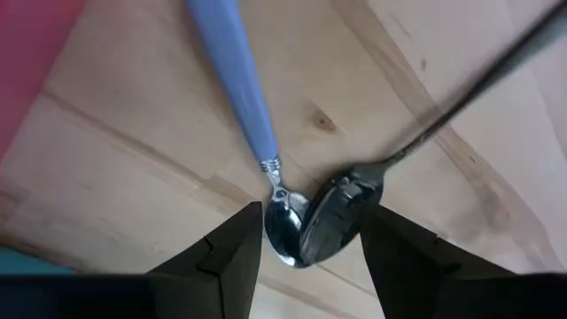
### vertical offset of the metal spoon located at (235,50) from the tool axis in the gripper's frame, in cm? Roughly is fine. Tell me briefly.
Move the gripper 6 centimeters up.

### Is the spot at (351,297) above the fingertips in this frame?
No.

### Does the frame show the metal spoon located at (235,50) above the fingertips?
Yes.

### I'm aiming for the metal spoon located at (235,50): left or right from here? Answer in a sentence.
Relative to the gripper, the metal spoon located at (235,50) is on the left.

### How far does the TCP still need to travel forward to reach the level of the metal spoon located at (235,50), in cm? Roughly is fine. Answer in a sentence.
Depth-wise, along the approach, the metal spoon located at (235,50) lies in front of the fingers by 3 centimeters.

